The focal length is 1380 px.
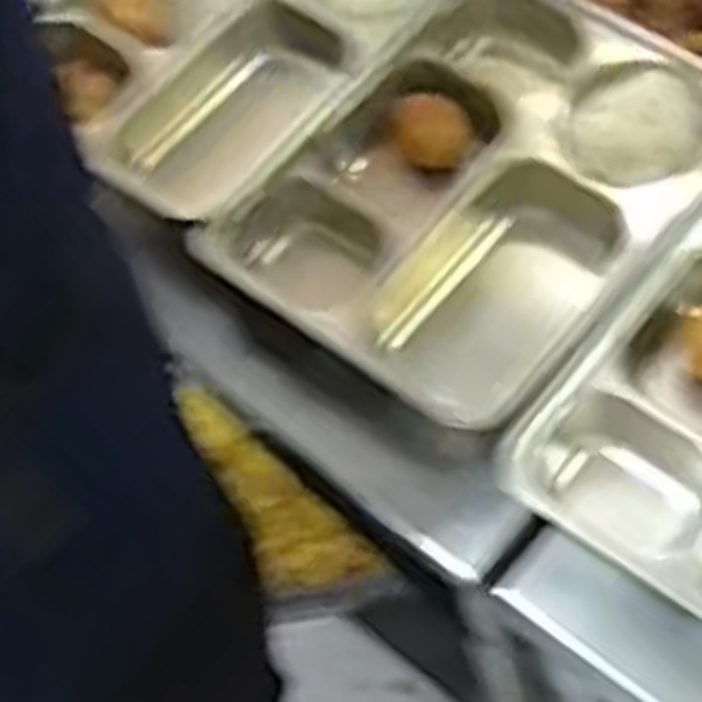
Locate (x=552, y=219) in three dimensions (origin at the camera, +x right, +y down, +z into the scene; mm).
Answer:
(122, -79, 827)

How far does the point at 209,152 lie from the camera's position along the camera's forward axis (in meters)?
0.884

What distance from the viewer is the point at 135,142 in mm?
899

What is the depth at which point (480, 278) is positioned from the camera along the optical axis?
82.3cm

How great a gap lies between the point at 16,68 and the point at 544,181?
1.133 ft

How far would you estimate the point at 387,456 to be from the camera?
0.807 metres

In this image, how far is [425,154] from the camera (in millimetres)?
877

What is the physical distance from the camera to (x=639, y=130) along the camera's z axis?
82.6cm

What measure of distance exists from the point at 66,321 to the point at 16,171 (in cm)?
8.4

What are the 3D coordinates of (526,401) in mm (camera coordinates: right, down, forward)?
(93, 26, 721)

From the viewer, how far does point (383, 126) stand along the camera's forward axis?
0.881m

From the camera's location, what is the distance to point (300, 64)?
903mm

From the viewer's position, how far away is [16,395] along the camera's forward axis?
641 mm

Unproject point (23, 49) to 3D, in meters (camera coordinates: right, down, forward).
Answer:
(-0.133, -0.124, 0.593)
